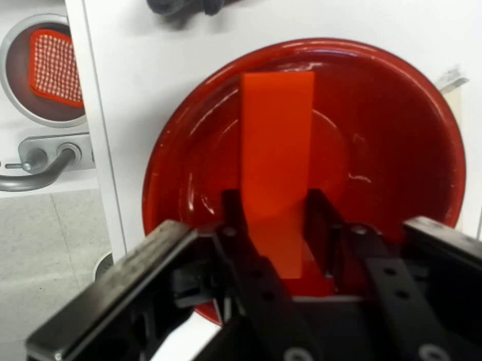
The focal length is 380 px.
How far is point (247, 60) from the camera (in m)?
0.157
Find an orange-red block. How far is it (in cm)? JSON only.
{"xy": [277, 140], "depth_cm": 15.4}
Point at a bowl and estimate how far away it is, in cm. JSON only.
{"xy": [394, 125], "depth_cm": 18.5}
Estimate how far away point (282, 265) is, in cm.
16.8
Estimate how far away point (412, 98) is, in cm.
17.0
